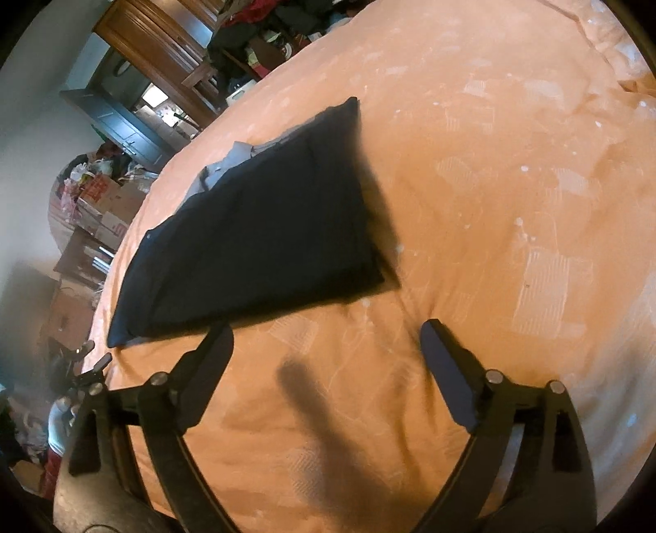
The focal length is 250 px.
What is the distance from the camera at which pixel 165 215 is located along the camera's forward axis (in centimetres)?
48.1

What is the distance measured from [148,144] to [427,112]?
285.7 centimetres

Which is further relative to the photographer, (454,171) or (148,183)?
(148,183)

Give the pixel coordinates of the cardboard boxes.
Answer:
(103, 205)

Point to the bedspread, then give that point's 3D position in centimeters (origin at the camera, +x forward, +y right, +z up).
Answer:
(513, 185), at (9.8, 9.7, 3.9)

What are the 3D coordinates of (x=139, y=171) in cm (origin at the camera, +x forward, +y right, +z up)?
(178.8, -174.0, 83.9)

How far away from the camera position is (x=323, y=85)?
34.2cm

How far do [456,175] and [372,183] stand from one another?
2.30 inches

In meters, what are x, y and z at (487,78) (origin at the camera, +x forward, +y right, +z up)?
(0.145, 0.148, 0.165)

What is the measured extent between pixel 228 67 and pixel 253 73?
6.82 inches

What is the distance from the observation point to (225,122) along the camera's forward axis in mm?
689

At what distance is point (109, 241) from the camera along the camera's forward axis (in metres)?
1.348

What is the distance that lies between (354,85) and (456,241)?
0.289 meters

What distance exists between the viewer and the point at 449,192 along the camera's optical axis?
122 mm

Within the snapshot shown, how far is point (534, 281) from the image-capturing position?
71mm

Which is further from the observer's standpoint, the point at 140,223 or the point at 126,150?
the point at 126,150

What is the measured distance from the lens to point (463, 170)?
123 mm

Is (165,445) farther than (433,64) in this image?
No

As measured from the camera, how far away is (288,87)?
1.541ft
